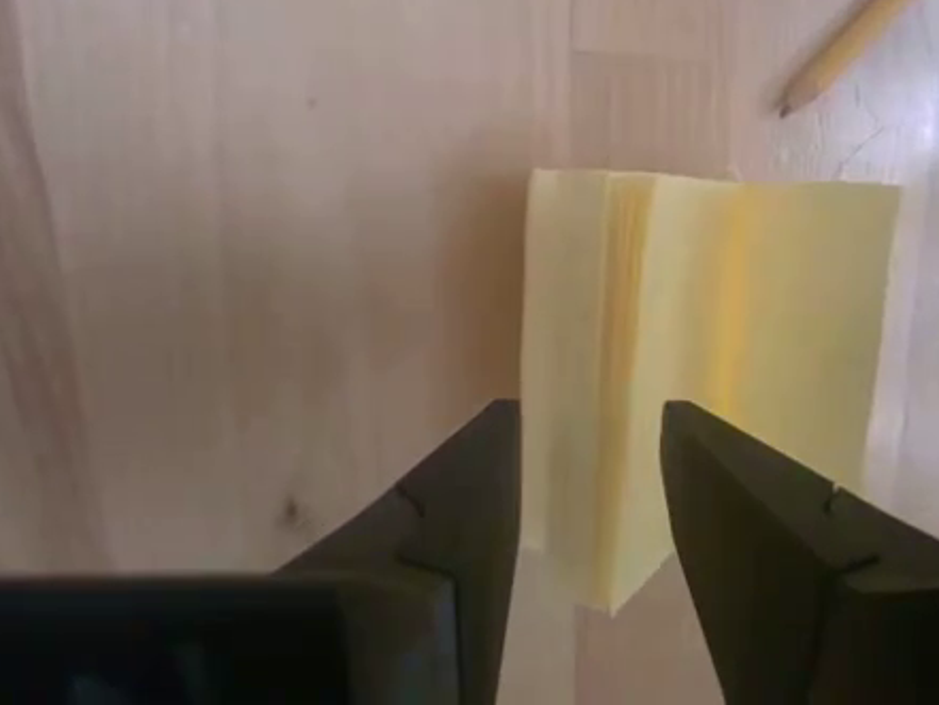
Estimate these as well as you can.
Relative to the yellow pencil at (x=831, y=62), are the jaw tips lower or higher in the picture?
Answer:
lower
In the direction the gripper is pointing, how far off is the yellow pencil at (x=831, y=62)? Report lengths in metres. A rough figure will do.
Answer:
0.10
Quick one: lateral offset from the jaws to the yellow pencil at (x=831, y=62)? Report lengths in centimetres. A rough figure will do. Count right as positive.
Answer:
+7
